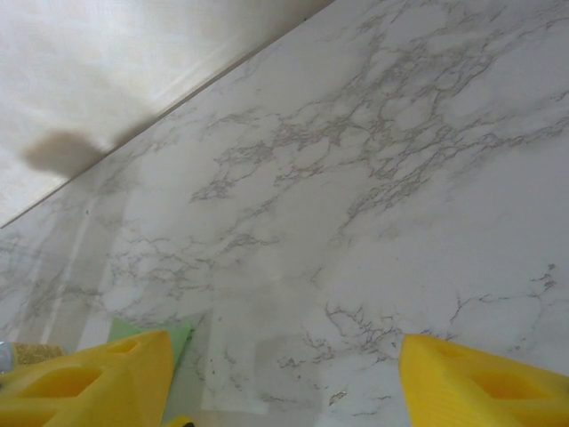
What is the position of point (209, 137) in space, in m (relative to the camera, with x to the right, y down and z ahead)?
(-0.092, -0.097, 0.430)

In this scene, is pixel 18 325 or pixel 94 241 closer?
pixel 94 241

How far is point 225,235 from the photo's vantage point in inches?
13.93

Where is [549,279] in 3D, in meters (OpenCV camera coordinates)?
(0.154, 0.037, 0.201)

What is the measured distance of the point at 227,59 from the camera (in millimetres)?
450

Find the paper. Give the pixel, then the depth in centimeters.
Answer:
(182, 336), 33.6 centimeters

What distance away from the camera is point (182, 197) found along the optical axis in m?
0.415

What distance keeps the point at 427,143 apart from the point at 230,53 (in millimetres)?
291

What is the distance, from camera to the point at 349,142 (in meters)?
0.312

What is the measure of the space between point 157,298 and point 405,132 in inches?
11.66

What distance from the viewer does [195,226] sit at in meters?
0.383

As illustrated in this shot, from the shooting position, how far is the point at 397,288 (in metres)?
0.244

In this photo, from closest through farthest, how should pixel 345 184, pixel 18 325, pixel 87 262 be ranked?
pixel 345 184
pixel 87 262
pixel 18 325

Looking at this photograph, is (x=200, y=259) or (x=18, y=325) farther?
(x=18, y=325)

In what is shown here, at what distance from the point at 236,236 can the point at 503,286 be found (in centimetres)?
22.6

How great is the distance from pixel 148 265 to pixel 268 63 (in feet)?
0.910

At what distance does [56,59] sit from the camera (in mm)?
417

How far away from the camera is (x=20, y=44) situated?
0.397 meters
